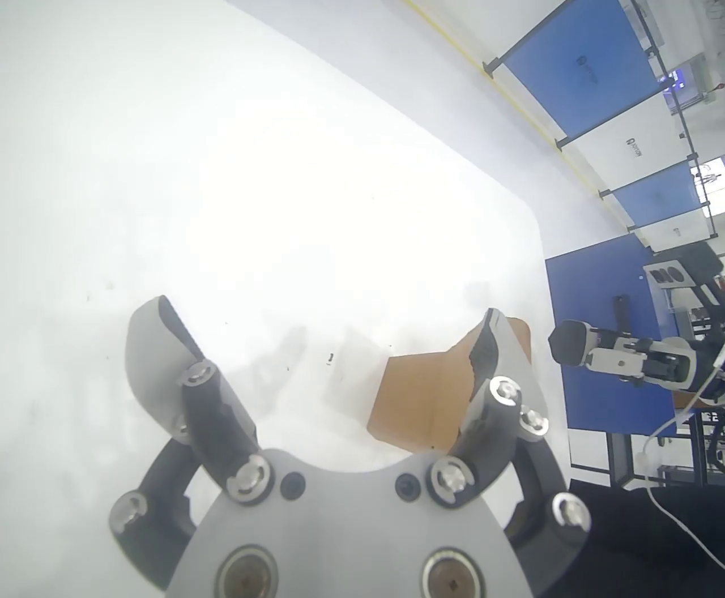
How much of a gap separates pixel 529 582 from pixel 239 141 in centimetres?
33.8

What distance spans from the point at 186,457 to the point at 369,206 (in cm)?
31.5

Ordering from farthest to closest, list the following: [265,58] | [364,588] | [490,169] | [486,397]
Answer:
[490,169] → [265,58] → [486,397] → [364,588]

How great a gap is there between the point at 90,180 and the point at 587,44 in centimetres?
363.0

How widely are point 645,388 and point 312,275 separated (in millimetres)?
666

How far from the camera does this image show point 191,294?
21.2cm

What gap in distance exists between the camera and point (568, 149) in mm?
3160

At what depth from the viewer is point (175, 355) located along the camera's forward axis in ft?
0.254

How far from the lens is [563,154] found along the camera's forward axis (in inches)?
126.12

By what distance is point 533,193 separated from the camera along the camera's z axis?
7.978 feet

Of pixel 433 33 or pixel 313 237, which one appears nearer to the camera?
pixel 313 237

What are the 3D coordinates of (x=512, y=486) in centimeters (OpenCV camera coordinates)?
(22.9, 26.8, 37.0)

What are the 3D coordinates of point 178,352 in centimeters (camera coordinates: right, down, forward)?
(-5.1, 1.6, 7.8)

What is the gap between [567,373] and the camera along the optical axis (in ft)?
1.895

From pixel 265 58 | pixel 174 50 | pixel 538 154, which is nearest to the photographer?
pixel 174 50

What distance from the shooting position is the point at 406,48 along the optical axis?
182.1 cm

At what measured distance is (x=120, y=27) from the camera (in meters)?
0.220

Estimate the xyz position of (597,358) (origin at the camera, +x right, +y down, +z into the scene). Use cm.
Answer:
(22.8, 5.5, 24.1)

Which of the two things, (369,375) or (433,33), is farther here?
(433,33)

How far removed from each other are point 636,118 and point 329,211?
4.308 meters

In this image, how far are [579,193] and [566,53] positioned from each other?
1.625 m

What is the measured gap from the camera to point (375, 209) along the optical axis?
0.344 m
